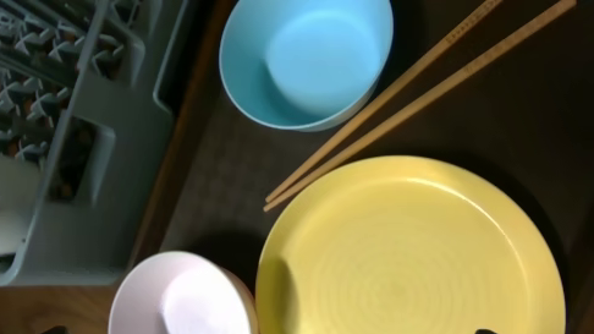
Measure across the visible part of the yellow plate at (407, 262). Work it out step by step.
True size ≈ 18.6 cm
Edges: (257, 298), (562, 298)
Apparent size = 562 − 257 = 305 px
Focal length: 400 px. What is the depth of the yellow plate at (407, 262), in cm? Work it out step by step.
Depth = focal length × true size / apparent size = 400 × 18.6 / 305 = 24.4 cm
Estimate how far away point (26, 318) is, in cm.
40.0
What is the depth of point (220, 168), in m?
0.33
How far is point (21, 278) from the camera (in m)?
0.28
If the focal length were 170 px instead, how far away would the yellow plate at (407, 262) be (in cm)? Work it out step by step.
Depth = focal length × true size / apparent size = 170 × 18.6 / 305 = 10.4 cm
